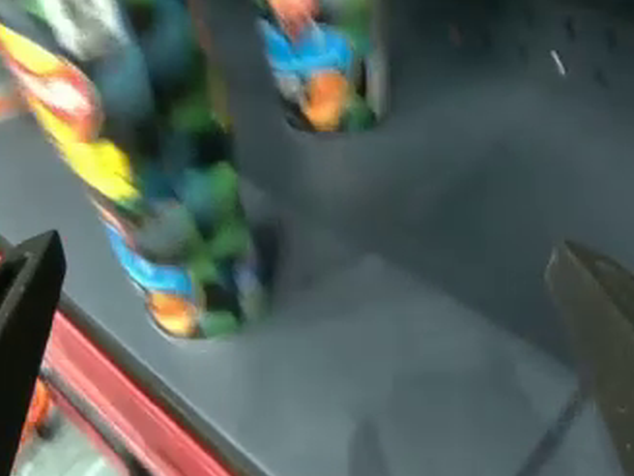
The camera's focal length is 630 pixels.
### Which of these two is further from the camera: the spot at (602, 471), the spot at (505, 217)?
spot at (505, 217)

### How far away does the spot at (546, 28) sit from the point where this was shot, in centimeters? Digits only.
39.1

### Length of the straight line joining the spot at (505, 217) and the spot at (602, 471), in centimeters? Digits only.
13.9

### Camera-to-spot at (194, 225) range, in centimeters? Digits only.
24.8

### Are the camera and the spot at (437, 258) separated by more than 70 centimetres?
nope

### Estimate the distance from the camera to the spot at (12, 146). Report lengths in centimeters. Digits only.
43.5

